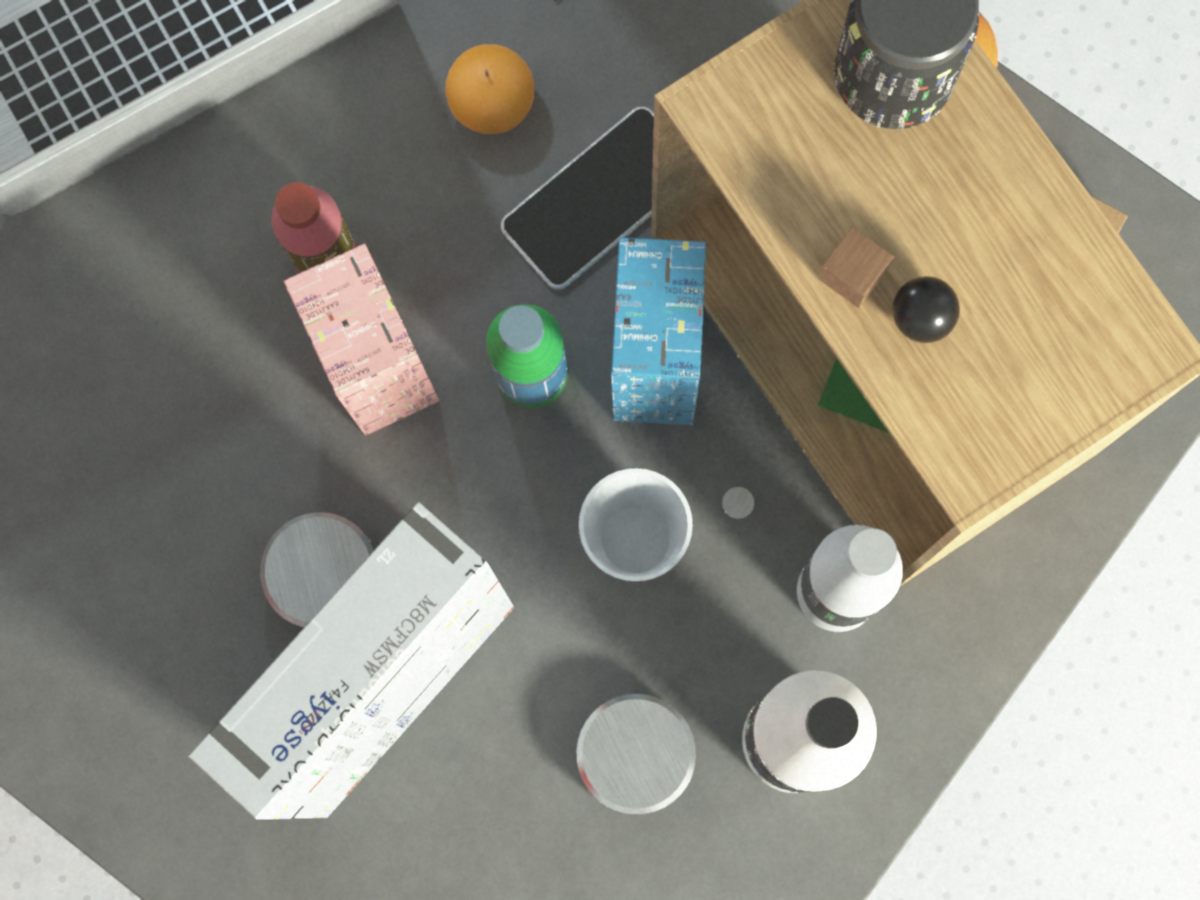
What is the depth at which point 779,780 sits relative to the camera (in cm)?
134.8

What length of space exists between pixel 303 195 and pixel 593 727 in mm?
428

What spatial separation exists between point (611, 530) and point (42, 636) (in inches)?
16.84

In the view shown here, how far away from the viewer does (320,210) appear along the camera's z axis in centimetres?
146.0

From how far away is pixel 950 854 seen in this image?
227.1cm

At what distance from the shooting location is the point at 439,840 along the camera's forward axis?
1492mm

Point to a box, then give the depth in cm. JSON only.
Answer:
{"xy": [658, 330], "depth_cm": 137.9}

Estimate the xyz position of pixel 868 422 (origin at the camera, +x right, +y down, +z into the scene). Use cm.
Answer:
(19.9, -2.0, 152.6)

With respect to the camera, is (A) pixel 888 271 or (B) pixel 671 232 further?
(B) pixel 671 232

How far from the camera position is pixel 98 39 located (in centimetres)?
158.8

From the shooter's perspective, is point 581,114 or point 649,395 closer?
point 649,395

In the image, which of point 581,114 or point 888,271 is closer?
point 888,271

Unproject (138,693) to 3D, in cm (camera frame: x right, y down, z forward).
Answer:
(-33.9, 17.9, 151.4)

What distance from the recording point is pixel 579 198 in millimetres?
1565

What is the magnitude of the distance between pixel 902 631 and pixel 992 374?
33.1 cm

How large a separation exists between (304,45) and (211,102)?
0.089 m

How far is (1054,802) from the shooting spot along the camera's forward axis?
2.279 metres

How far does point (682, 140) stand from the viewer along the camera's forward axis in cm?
137.0
